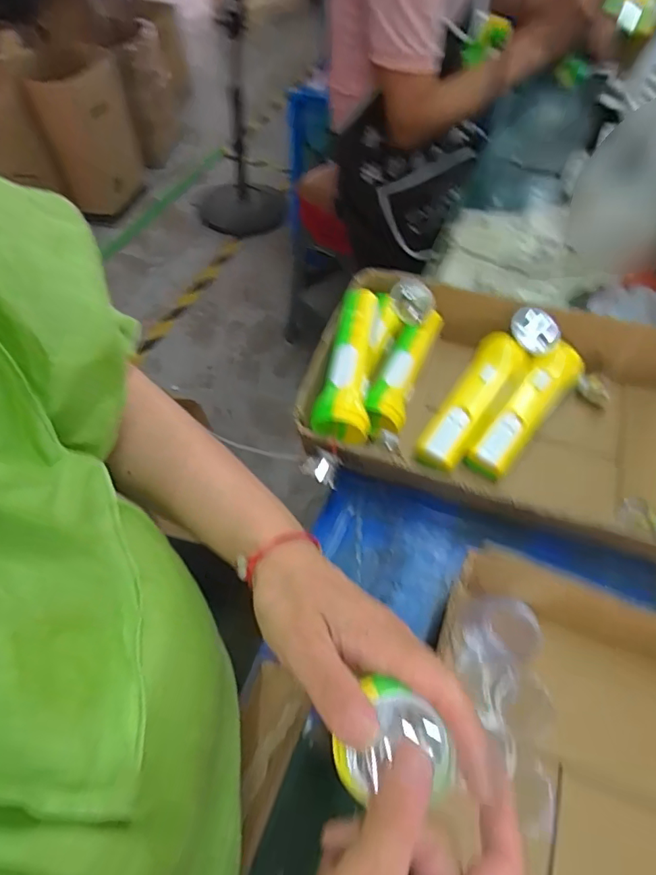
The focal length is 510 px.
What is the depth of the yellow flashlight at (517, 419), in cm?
51.7
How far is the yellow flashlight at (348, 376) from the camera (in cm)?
49.4
